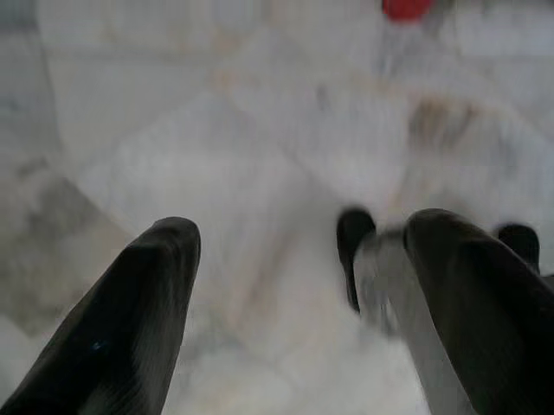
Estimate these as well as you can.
Looking through the camera, the spot at (x=327, y=45) is about twenty-four inches away.
The photo places the spot at (x=263, y=386) at a depth of twenty-six inches.
Along the camera's viewing axis, the spot at (x=41, y=311) is twenty-seven inches out.
The camera sees the spot at (x=532, y=93) at a depth of twenty-four inches.
Seen from the camera, the spot at (x=39, y=322) lies at a depth of twenty-seven inches.
